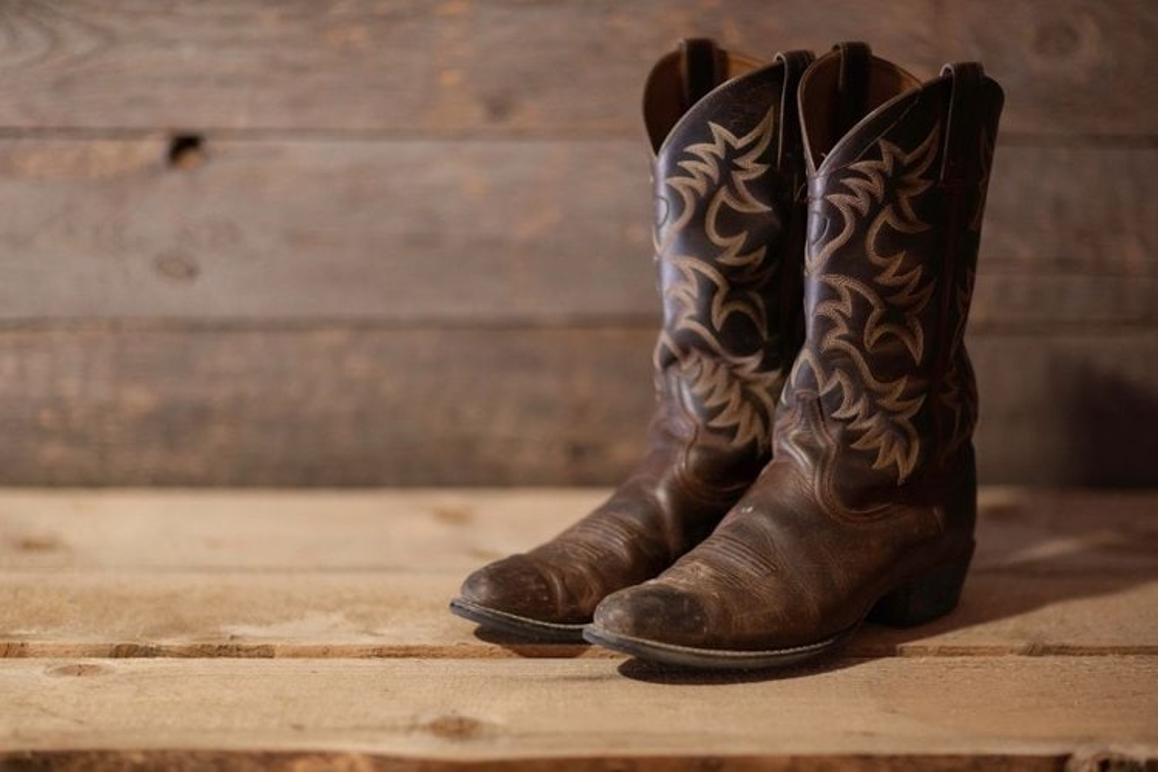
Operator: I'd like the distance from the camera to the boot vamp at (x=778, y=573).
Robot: 1.13 m.
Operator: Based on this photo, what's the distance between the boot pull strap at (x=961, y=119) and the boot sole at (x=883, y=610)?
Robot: 0.32 m.
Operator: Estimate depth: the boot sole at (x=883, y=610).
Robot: 1.20 m.
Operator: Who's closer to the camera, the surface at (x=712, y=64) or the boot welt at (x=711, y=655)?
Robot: The boot welt at (x=711, y=655).
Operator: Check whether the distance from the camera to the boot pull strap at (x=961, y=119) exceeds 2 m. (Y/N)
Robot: N.
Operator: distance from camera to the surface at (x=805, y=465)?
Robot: 1.17 m.
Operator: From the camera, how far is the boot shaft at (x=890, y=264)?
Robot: 1.14 m.
